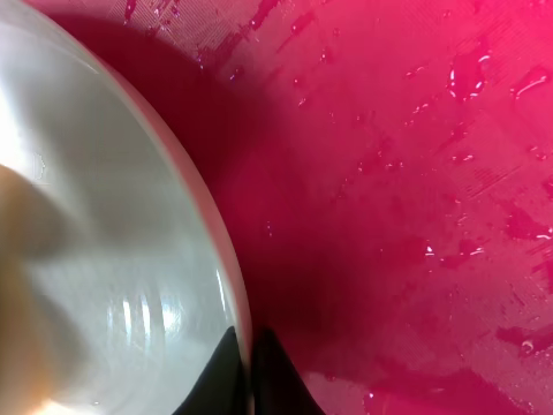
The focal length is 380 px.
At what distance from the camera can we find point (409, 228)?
0.080 m

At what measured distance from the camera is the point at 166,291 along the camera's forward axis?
0.098 meters

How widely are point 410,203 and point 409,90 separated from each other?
0.89 inches

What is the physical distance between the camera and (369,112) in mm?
77

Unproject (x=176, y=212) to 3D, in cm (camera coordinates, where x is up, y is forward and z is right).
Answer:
(-0.1, 9.2, -2.5)

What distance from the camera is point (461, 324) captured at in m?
0.082

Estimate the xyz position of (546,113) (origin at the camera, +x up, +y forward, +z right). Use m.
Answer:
(0.016, 0.068, 0.047)

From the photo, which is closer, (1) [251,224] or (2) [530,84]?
(2) [530,84]

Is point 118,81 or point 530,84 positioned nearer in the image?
point 530,84

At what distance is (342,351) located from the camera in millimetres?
92

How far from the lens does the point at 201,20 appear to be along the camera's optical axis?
0.084 meters

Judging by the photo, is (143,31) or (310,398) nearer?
(310,398)

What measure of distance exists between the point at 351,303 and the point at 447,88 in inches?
1.96

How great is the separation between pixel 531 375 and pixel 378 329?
30 millimetres

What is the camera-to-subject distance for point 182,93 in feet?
0.295

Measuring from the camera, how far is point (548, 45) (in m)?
0.066

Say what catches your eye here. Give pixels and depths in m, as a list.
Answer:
- wet tray (438, 173): 0.076 m
